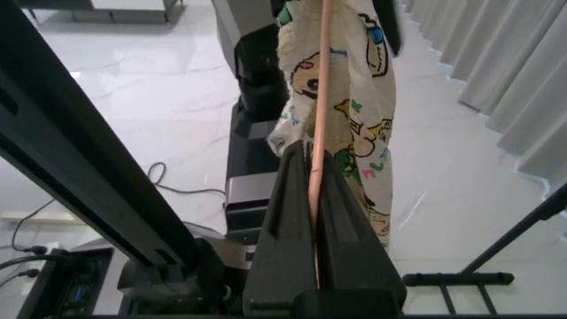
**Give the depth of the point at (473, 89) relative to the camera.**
168.7 cm.

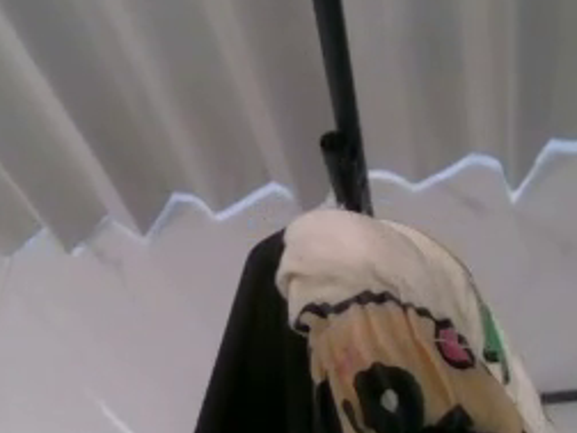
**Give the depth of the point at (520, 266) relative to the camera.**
139.1 cm.

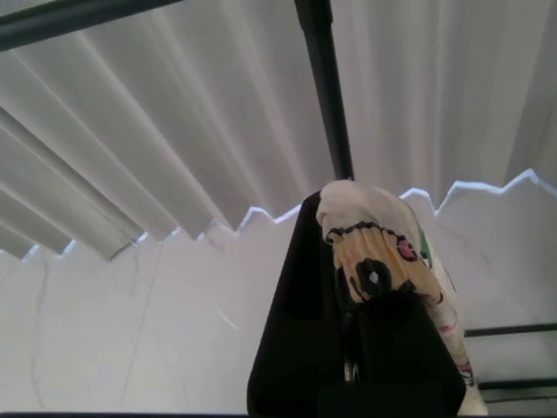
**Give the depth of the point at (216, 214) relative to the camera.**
144.8 cm.

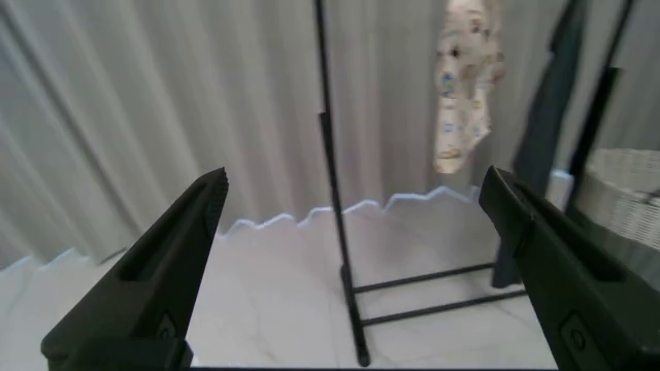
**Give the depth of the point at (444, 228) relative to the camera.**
148.6 cm.

